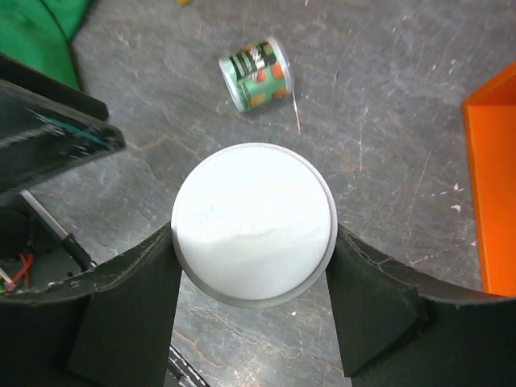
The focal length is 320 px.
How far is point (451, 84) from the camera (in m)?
0.401
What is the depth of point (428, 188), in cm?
38.1
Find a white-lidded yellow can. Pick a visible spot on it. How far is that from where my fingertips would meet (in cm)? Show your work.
Where the fingertips would meet: pixel (253, 230), depth ≈ 14.9 cm
White-lidded yellow can: pixel (253, 224), depth ≈ 11.8 cm
Forward = object depth - fingertip depth = 11.8 - 14.9 = -3.1 cm
Right of the fingertips ≈ 0.0 cm
Down from the fingertips ≈ -0.6 cm
Distance = √(forward² + right² + down²) = √((-3.1)² + 0.0² + (-0.6)²) = 3.2 cm
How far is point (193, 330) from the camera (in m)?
0.364
